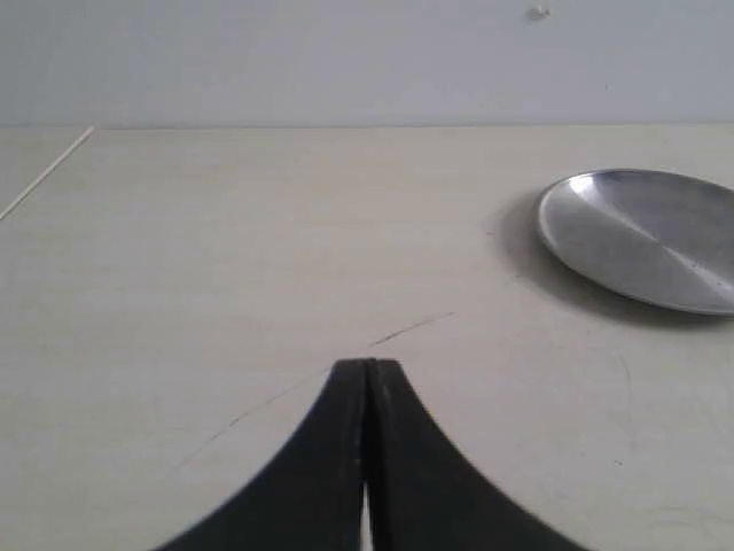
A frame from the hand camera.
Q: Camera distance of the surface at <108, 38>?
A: 62.5 cm
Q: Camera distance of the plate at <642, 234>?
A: 47.3 cm
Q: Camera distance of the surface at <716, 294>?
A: 40.9 cm
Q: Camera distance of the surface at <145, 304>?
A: 41.7 cm
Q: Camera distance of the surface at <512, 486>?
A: 29.1 cm
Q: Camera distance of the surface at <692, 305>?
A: 39.8 cm
